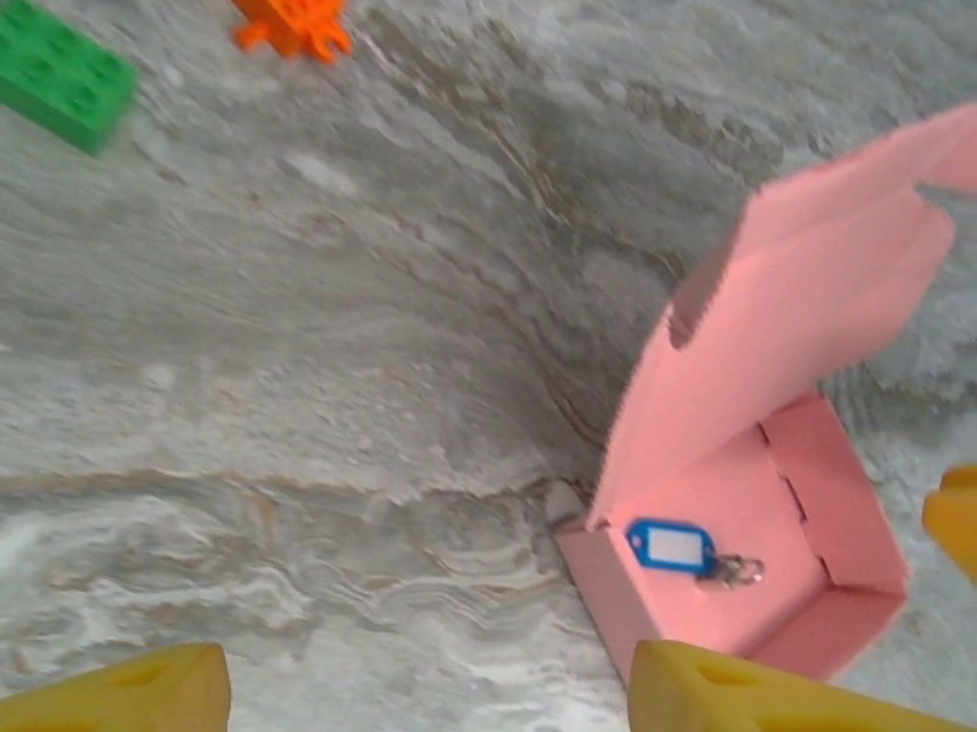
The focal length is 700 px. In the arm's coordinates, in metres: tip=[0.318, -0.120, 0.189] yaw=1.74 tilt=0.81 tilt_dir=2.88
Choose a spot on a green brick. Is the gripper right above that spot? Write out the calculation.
Green brick: at (50, 70)
Where the gripper would land: (234, 639)
Gap right in the picture ≈ -0.081 m
Gap up in the picture ≈ 0.194 m
Picture right, in the arm's axes = (cos(yaw), sin(yaw)) = (cos(1.74), sin(1.74)) = (-0.168, 0.986)
Picture up, in the arm's axes = (-sin(yaw), cos(yaw)) = (-0.986, -0.168)
Move = gap right × picture right + gap up × picture up = -0.081 × (-0.168, 0.986) + 0.194 × (-0.986, -0.168) = (-0.178, -0.112) m
New position = tip + move = (0.318, -0.120) + (-0.178, -0.112) = (0.140, -0.232) m
Length of the move = √((-0.178)² + (-0.112)²) = 0.210 m
Lined up (within 0.02 m)? 0.210 ≥ 0.02, so no
